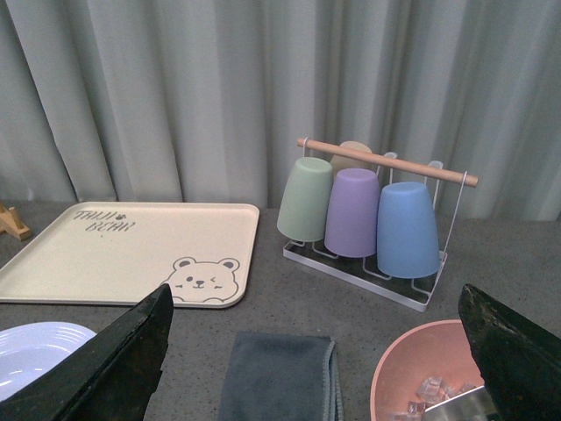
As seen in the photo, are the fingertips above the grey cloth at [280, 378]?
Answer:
Yes.
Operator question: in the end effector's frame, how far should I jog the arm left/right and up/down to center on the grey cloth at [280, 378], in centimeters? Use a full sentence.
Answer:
To center the grey cloth at [280, 378] on the tool axis, the gripper moves 1 centimeter to the left and 27 centimeters down.
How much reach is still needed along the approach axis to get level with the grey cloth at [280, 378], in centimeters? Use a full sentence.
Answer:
The forward offset of the grey cloth at [280, 378] from the gripper's fingertips along the gripper's pointing direction is 16 centimeters.
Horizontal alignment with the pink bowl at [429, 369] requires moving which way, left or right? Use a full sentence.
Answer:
In this image, the pink bowl at [429, 369] sits on the gripper's right.
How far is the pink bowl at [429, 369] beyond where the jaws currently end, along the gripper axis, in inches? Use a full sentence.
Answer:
Looking down the gripper's axis, the fingertips are behind the pink bowl at [429, 369] by 5 inches.
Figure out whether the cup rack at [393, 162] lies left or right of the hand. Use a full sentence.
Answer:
To reach the cup rack at [393, 162], the hand has to go right.
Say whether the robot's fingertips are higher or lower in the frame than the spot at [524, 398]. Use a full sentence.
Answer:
The robot's fingertips are higher in the frame.
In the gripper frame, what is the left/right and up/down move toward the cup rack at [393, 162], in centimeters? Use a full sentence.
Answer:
To center the cup rack at [393, 162] on the tool axis, the gripper moves 14 centimeters right and 10 centimeters down.
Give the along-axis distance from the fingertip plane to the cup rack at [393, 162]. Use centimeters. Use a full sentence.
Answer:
Counting only the direction the gripper points, the cup rack at [393, 162] is ahead of the jaw tips by 37 centimeters.
